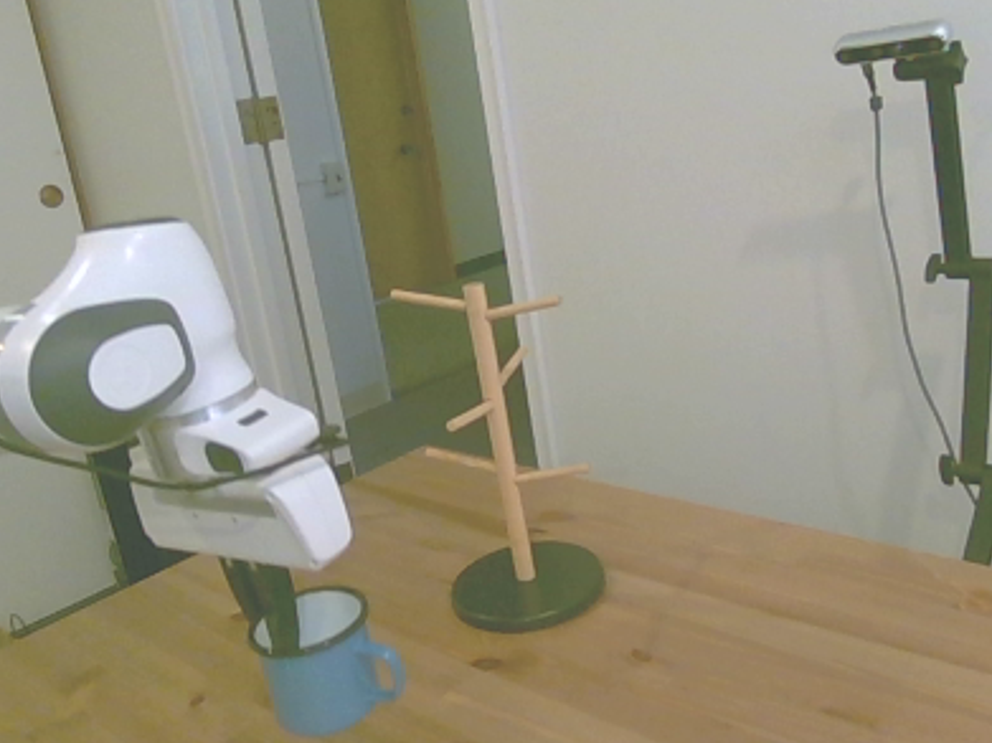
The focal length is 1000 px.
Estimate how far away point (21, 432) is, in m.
0.598
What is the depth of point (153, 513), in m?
0.774
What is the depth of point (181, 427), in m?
0.682
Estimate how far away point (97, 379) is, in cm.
59.3
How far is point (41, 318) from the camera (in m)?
0.598
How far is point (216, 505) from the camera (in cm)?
73.0
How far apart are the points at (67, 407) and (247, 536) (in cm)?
18.0
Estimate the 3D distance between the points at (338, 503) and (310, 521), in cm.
2.7
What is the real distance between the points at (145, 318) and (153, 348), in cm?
1.9
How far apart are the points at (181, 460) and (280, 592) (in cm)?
13.7
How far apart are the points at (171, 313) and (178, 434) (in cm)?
9.1
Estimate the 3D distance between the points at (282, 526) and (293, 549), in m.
0.018
